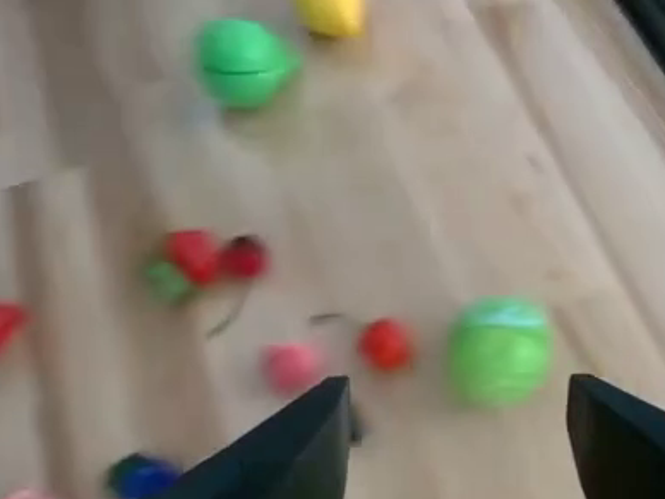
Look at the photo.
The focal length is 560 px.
For the green ball located at (499,342), the width is 46 millimetres.
The green ball located at (499,342) lies at roughly 249 millimetres from the camera.
